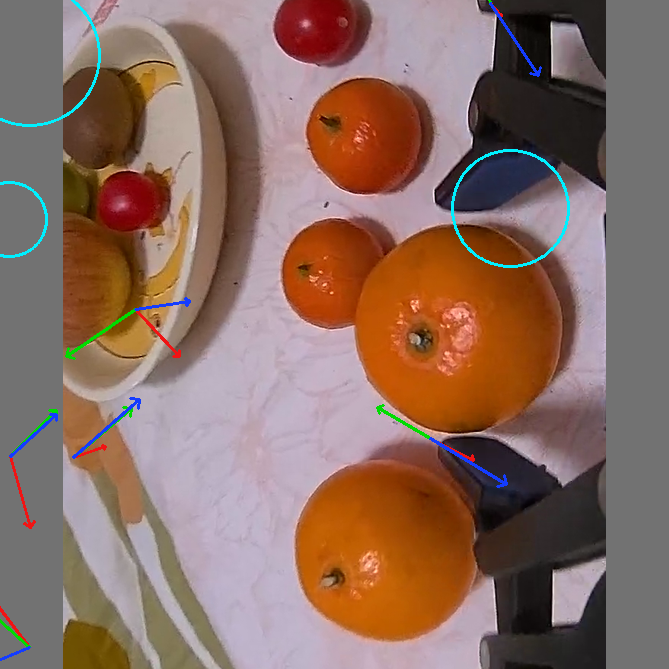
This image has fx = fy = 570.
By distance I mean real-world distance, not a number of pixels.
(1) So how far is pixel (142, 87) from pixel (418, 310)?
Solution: 22.2 centimeters.
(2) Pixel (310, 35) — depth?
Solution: 18.4 centimeters.
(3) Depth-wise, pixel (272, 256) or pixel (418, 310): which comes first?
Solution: Pixel (418, 310).
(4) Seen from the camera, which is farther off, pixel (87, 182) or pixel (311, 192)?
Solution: Pixel (87, 182).
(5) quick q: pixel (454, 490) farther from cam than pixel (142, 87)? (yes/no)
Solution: No.
